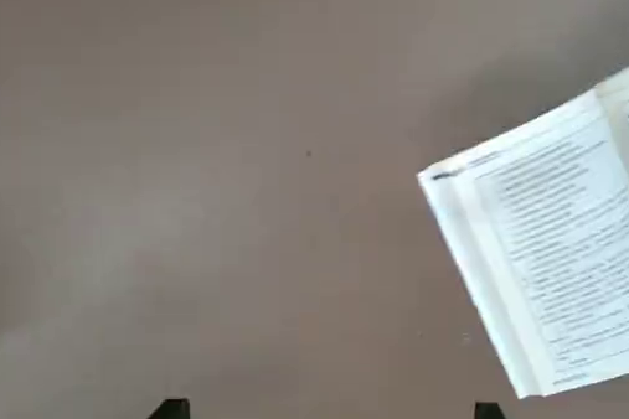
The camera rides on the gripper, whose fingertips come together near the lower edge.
Self-check: in my camera frame, up or down to aim at the book? Reply in plain English.
To line up on the book, the camera view shows the gripper should go up.
For alignment with the book, what lateral step should the arm take (m)? Reply in plain English.
Compared with the fingertips, the book sits off to the side by 0.199 m right.
how far in front of the tool tip is the book, along the approach
Answer in m. Reply in plain English.
Along the tool axis, the book sits beyond the tool tip by 0.248 m.
